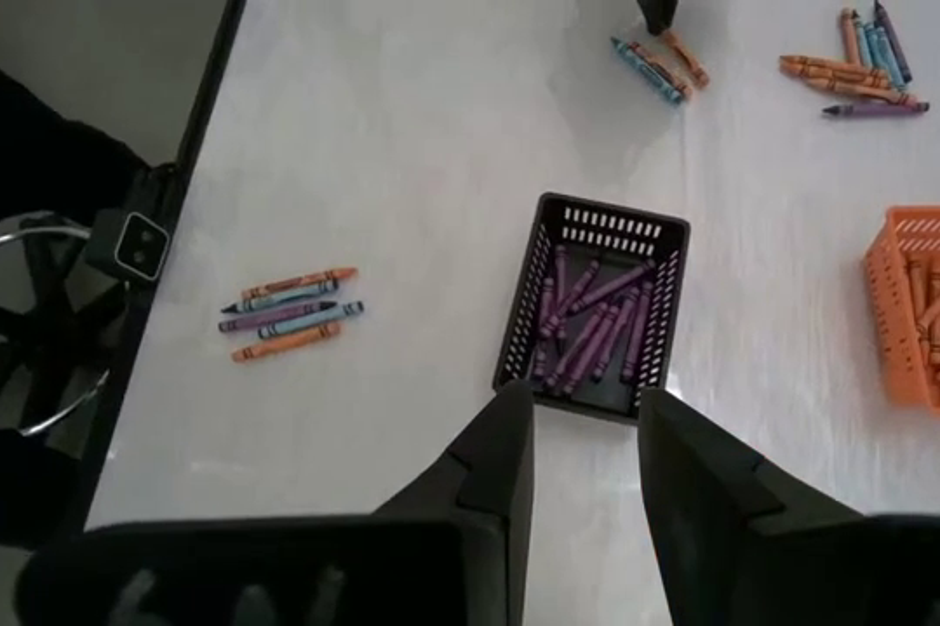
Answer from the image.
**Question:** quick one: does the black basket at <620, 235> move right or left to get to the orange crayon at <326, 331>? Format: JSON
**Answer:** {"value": "left"}

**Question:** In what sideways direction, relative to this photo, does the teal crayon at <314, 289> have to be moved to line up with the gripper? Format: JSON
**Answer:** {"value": "right"}

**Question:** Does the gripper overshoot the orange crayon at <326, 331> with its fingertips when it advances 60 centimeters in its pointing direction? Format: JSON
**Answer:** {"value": true}

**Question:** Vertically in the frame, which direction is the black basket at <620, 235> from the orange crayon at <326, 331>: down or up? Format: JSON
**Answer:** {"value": "up"}

